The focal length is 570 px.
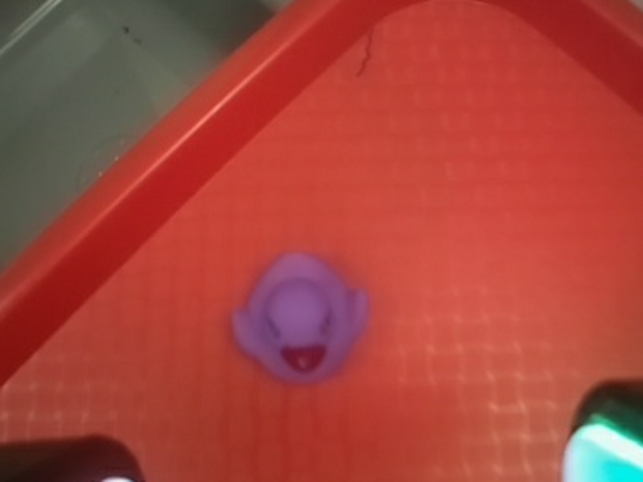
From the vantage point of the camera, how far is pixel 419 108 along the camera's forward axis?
0.18 m

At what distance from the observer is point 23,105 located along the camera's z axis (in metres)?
0.23

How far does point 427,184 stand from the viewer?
0.555 ft

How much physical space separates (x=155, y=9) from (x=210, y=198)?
0.10 meters

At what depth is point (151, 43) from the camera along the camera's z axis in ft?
0.75

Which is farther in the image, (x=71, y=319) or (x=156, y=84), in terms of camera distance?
(x=156, y=84)

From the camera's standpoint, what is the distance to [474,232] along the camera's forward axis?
16.4 cm

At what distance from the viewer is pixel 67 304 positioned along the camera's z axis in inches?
6.45

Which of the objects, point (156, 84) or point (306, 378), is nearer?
point (306, 378)

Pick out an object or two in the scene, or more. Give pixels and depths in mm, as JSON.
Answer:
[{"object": "duck", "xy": [300, 321], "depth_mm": 140}]

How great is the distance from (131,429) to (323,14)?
0.13 meters

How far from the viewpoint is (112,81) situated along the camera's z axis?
232 mm

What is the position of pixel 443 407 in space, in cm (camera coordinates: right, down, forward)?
(3.3, 4.6, 15.1)

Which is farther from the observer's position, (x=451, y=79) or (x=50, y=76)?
(x=50, y=76)

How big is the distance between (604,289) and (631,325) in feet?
0.04

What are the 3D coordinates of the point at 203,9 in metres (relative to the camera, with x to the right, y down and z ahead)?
(-0.044, -0.085, 0.213)

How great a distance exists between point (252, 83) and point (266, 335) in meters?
0.07

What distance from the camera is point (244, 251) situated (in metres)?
0.17
